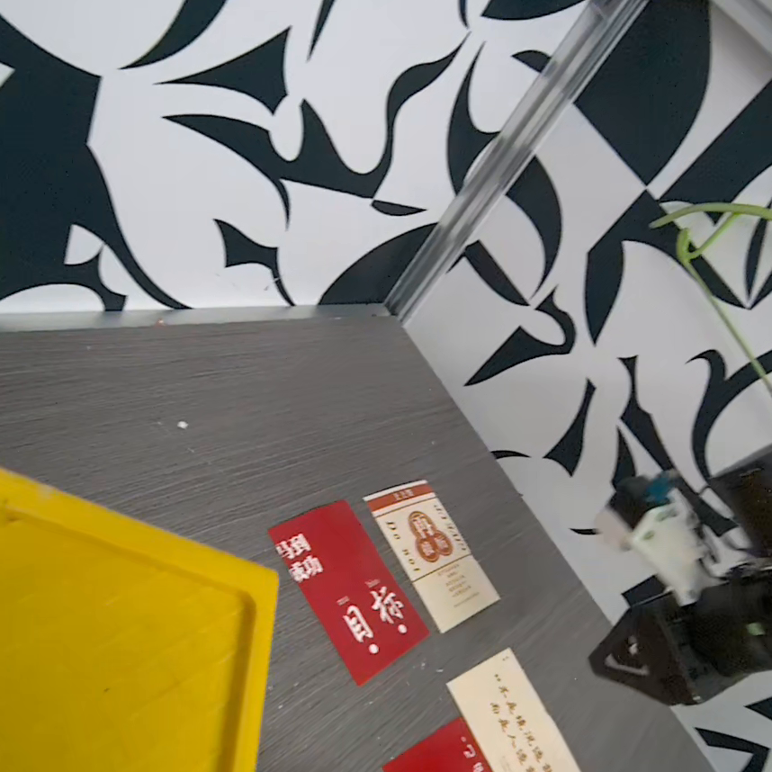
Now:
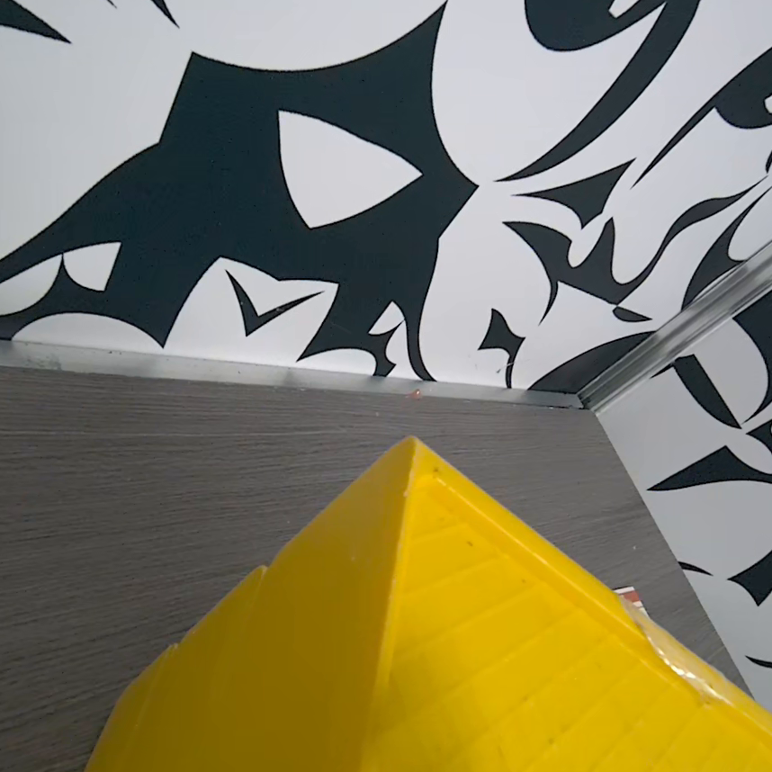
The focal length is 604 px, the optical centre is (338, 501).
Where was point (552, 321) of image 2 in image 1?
[302, 225]
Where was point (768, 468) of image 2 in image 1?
[557, 339]
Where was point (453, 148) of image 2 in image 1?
[36, 34]
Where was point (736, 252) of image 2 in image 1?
[483, 123]
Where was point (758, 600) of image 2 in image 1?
[570, 472]
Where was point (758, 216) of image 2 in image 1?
[485, 79]
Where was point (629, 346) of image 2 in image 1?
[416, 243]
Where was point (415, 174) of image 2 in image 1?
[4, 70]
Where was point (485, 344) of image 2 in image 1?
[231, 260]
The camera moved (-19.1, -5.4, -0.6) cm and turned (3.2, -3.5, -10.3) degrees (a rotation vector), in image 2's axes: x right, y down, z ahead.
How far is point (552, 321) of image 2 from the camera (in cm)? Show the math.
Same point in image 1: (302, 225)
Lens distortion: small, but non-square pixels can throw off triangulation
Estimated depth ~ 66.8 cm
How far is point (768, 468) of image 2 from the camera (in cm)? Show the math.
Same point in image 1: (557, 339)
Lens distortion: small, but non-square pixels can throw off triangulation
Estimated depth ~ 75.8 cm
